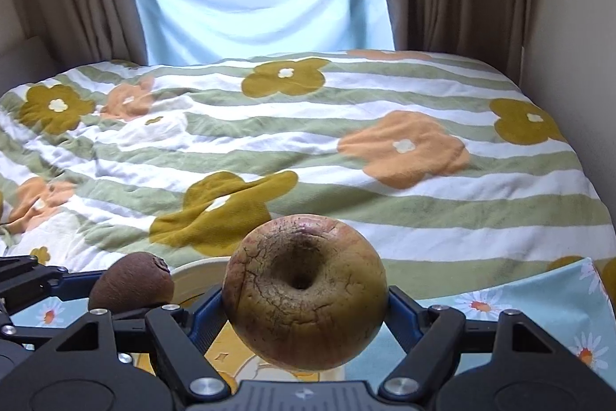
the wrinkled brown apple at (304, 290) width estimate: 6.1 centimeters
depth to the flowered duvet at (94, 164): 84.2 centimeters
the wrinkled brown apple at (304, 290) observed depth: 11.3 centimeters
